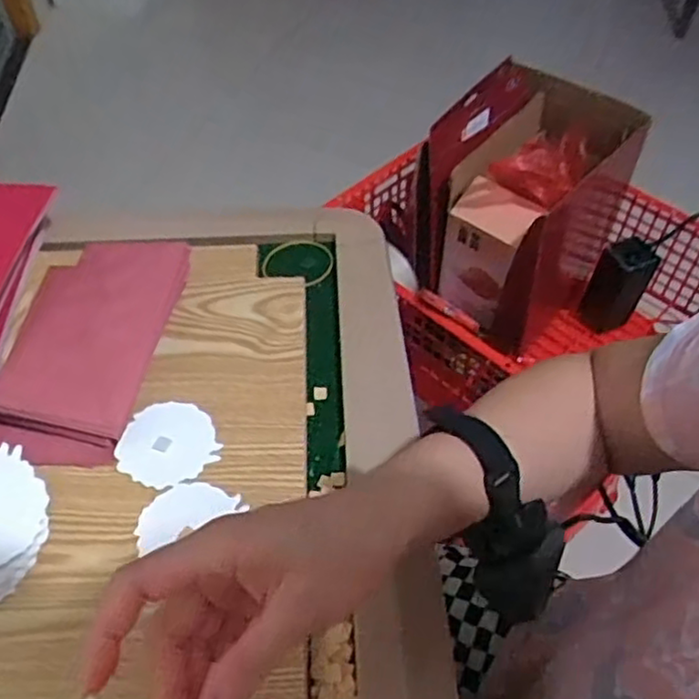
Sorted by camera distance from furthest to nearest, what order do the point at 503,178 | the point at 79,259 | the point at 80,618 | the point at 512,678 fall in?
the point at 503,178 → the point at 79,259 → the point at 512,678 → the point at 80,618

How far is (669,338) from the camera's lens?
0.36 m

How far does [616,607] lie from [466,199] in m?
0.48

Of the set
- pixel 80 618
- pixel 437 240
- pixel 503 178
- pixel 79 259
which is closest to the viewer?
pixel 80 618

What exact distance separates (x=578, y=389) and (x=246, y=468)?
0.744 ft

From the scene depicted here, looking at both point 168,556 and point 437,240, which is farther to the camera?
point 437,240

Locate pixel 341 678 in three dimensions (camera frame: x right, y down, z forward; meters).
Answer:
(-0.005, 0.191, 0.403)

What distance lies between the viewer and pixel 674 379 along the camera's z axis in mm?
348

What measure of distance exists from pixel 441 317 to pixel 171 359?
0.32 m

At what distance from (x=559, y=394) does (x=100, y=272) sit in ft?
1.23

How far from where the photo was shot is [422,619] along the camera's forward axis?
1.369 ft

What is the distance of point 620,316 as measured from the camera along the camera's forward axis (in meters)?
0.83

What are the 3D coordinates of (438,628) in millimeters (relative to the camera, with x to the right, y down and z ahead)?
(53, 167, 415)

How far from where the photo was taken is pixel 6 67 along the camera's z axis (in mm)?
2057

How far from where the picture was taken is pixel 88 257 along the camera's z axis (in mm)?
585

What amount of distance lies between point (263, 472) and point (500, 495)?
18.6 centimetres

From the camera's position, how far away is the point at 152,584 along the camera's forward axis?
0.881ft

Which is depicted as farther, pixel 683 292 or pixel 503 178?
pixel 683 292

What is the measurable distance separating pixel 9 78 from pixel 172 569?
2.23m

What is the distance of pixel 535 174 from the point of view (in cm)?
69.6

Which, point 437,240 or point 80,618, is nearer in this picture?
point 80,618

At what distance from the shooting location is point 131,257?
56.3 cm

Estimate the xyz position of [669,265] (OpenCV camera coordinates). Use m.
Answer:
(0.382, -0.101, 0.829)
